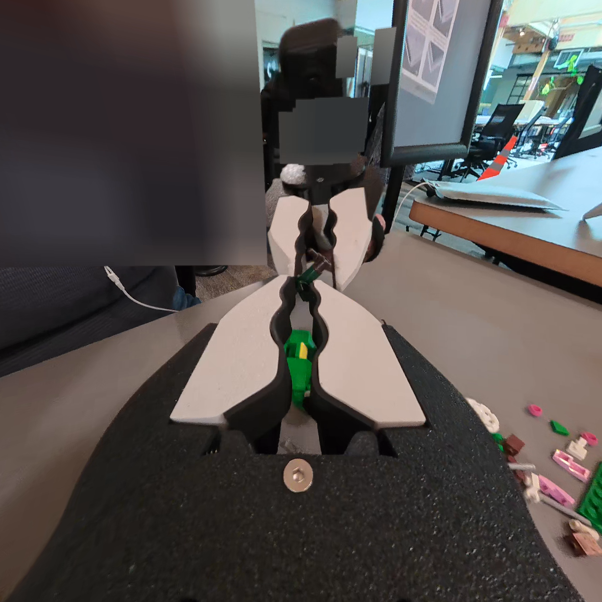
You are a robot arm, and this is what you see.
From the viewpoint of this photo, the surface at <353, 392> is 2.8 in away.
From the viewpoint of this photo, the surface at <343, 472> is 2.0 in away.
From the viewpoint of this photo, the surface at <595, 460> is 6.6 in away.
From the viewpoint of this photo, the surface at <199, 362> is 3.1 in away.
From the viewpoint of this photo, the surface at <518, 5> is 171.5 in away.
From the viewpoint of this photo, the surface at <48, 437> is 6.6 in away.
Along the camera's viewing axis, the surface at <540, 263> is 13.2 in out.
